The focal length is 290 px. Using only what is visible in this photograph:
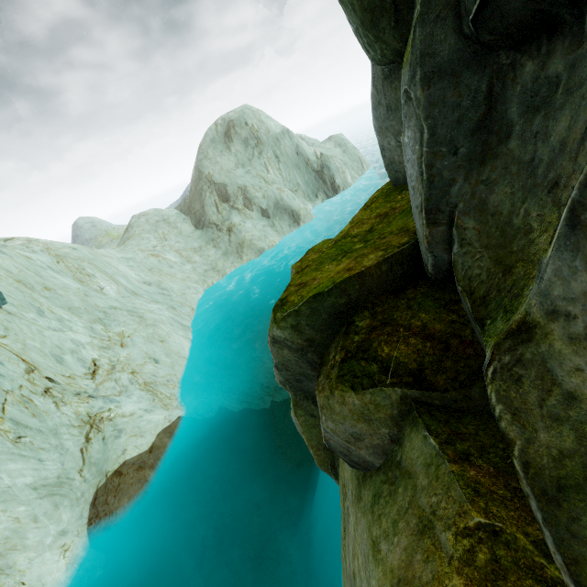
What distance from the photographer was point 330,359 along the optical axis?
5070mm

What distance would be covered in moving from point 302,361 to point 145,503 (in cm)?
987

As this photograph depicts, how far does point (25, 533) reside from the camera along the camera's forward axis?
9.97 metres

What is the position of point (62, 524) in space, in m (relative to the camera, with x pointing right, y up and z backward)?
(-8.29, -8.29, -10.55)

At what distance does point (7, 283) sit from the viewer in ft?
45.1

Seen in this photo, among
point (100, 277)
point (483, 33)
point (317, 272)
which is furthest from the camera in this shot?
point (100, 277)

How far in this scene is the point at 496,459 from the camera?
287 centimetres

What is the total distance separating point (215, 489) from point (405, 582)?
470 inches

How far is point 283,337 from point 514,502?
12.7 ft

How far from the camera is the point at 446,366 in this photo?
379 cm

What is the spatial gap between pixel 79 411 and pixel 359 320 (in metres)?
13.5

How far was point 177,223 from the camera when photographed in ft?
106

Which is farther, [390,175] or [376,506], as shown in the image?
[390,175]

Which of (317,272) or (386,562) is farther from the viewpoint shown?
(317,272)

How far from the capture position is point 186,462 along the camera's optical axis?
41.3ft

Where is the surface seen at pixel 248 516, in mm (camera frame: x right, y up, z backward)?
(-1849, -9096, -11953)

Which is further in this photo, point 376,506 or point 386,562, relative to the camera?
point 376,506

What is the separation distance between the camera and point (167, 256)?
91.0 ft

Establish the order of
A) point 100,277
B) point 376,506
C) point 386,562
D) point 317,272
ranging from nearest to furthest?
point 386,562
point 376,506
point 317,272
point 100,277

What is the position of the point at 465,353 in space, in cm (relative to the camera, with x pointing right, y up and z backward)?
(222, -78, -379)

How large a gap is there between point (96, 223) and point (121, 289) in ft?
134

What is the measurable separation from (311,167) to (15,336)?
110ft

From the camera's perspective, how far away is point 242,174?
32.9m
